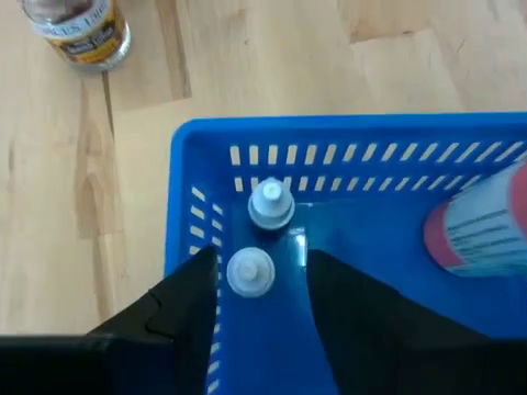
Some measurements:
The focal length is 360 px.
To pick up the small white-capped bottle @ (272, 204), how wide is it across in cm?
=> 1.7cm.
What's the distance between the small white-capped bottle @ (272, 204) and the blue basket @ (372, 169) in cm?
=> 4.7cm.
